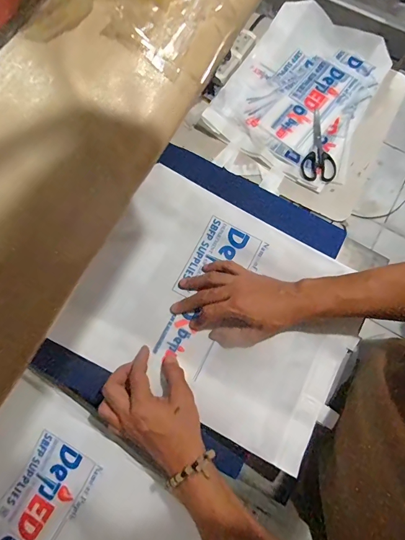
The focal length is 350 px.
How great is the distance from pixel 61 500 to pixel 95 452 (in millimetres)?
76

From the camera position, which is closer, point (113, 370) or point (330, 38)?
point (113, 370)

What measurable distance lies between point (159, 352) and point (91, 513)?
21.4 centimetres

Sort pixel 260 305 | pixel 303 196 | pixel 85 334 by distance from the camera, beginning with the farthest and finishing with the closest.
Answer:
pixel 303 196
pixel 85 334
pixel 260 305

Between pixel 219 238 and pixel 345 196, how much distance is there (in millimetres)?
306

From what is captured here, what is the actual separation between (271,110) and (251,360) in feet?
1.69

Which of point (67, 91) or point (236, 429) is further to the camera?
point (236, 429)

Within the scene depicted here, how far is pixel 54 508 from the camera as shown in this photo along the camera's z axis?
48.6 centimetres

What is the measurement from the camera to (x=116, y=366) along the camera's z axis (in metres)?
0.48

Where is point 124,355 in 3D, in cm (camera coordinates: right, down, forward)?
(-10.2, 11.4, 48.7)

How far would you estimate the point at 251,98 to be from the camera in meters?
0.71

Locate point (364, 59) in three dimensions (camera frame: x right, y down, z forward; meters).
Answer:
(0.355, -0.460, 0.702)

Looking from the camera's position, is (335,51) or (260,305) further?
(335,51)

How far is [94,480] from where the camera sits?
0.47m

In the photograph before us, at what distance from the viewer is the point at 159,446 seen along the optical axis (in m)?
0.41

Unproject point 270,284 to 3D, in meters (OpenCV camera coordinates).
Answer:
(0.093, 0.018, 0.459)

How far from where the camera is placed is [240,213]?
51.3 centimetres

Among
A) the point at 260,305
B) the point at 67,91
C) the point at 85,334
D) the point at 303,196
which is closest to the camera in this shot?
the point at 67,91

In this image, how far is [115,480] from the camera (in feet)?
1.53

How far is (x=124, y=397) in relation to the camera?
43.9 cm

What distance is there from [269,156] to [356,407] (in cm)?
48.0

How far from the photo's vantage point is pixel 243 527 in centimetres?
36.6

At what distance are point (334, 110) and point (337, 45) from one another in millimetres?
172
